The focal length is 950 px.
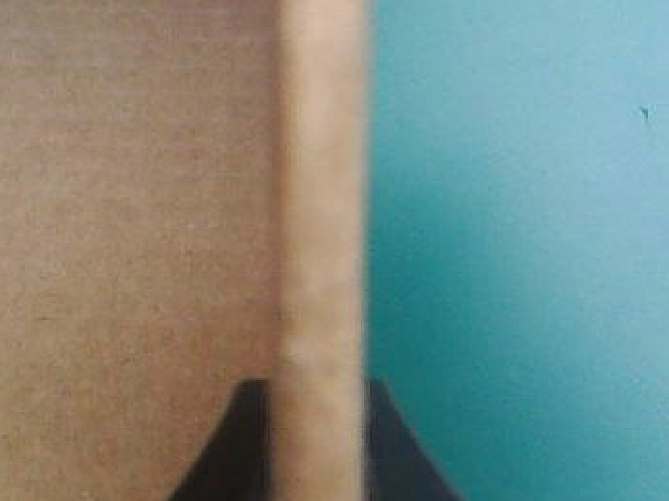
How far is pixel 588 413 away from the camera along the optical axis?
27.3 cm

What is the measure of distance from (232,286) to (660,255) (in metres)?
0.157

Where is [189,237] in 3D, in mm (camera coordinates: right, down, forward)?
(-24, -2, 159)

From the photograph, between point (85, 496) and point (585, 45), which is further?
point (585, 45)

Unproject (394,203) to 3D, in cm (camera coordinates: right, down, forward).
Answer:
(1.8, -1.5, 29.2)

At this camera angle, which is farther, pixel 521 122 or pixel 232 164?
pixel 521 122

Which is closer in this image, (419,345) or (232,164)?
(232,164)

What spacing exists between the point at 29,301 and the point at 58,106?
0.034 meters

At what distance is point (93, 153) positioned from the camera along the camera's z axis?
0.157 m

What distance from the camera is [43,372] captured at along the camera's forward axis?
164mm

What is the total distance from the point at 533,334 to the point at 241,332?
0.138 m

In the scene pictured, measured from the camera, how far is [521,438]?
0.276 metres

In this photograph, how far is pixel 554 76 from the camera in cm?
28.6

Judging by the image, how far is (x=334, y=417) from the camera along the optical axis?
0.228 feet

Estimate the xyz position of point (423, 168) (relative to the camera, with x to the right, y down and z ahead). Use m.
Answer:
(0.027, -0.025, 0.291)

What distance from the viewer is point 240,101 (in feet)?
0.507

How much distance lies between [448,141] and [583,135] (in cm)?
3.9

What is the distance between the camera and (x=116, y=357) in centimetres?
16.3

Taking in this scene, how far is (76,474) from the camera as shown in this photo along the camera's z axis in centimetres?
16.7

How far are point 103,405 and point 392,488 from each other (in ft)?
0.278

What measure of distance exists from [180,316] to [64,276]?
21 mm
